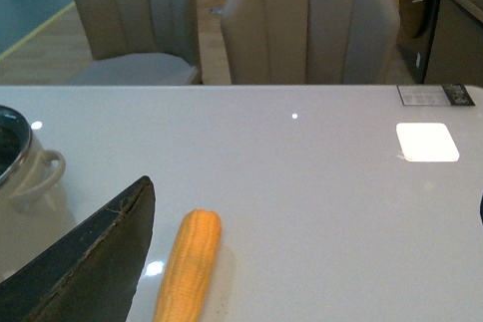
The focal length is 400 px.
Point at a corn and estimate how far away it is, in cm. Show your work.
Pixel: (192, 259)
Endpoints: (165, 270), (209, 282)
Size in the image = √((209 − 165)² + (282 − 270)²) = 46 px
True size ≈ 4.7 cm
Distance = focal length × true size ÷ size in the image = 400 × 4.7 ÷ 46 = 40.9 cm
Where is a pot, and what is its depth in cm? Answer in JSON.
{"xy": [17, 213], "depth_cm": 40.7}
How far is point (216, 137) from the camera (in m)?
0.700
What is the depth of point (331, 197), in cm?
57.3
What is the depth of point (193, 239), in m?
0.436
